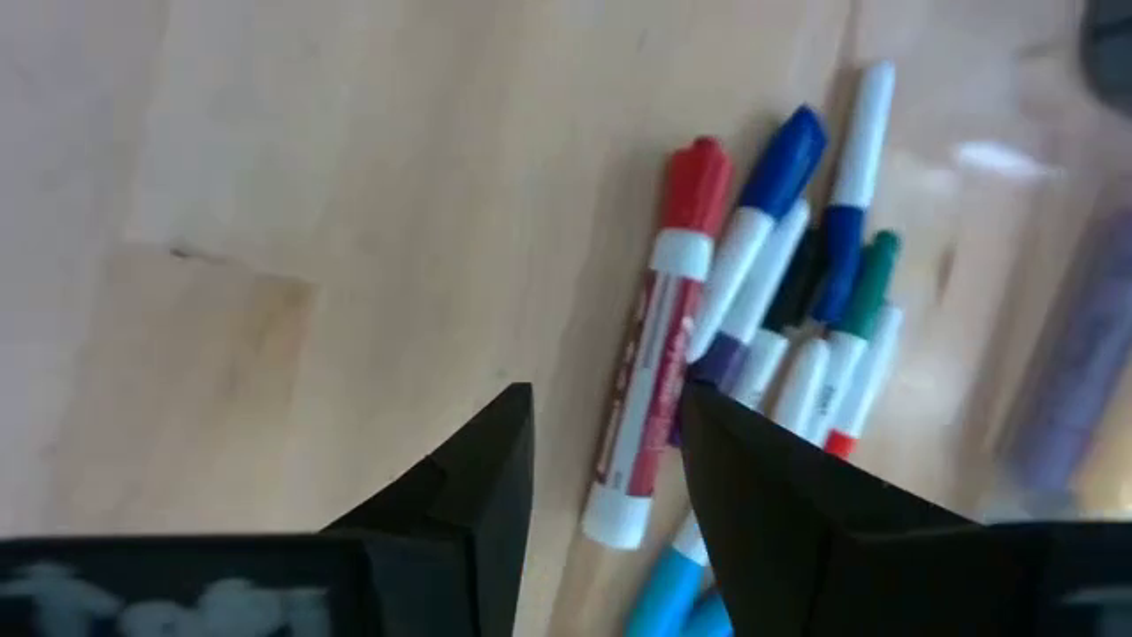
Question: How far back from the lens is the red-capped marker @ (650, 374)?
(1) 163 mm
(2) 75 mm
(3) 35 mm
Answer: (1) 163 mm

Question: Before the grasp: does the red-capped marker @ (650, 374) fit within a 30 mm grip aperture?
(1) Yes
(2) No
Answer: (1) Yes

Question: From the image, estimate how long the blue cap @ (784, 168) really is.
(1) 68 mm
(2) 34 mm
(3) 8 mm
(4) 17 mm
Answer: (2) 34 mm

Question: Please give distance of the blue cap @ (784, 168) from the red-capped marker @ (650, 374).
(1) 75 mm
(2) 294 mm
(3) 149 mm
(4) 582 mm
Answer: (1) 75 mm

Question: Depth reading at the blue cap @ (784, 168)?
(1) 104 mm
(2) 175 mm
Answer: (2) 175 mm

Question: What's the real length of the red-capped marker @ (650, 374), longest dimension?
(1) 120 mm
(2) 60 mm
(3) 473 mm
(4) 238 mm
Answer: (1) 120 mm

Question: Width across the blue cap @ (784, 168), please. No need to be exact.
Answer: 16 mm.

